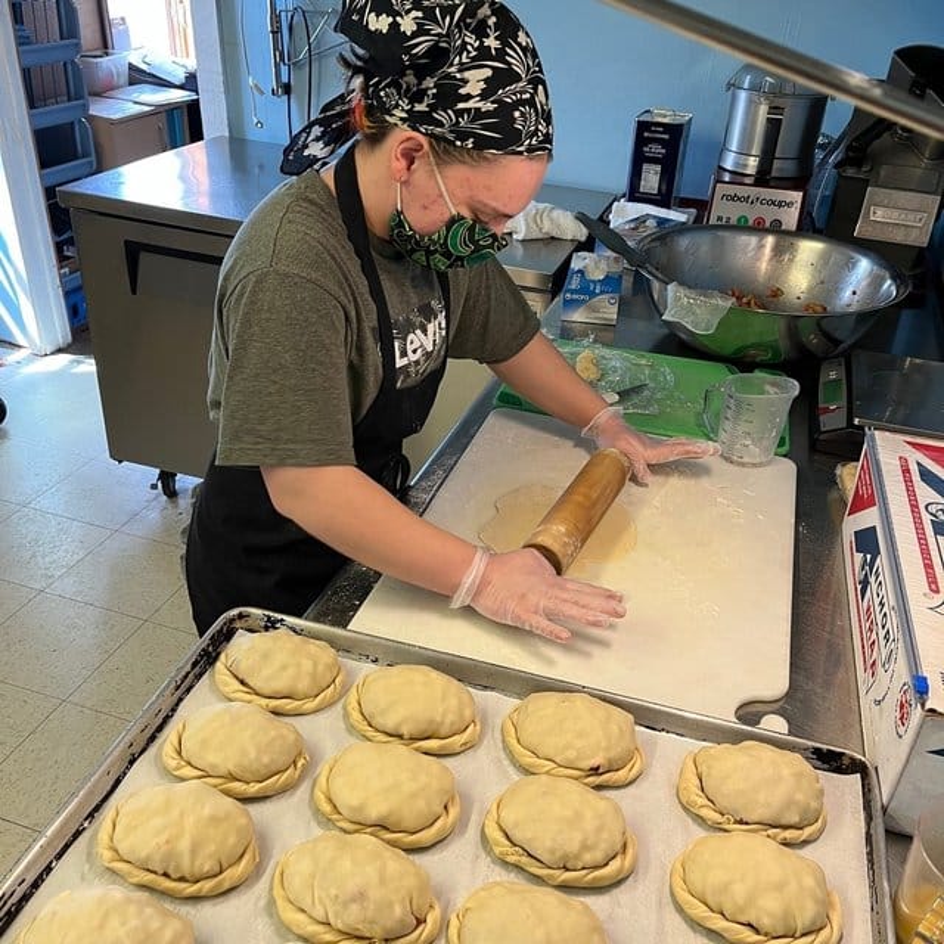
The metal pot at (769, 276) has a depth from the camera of 226 centimetres.
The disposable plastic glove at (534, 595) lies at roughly 154 centimetres from the camera.
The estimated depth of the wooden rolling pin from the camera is 168 centimetres.
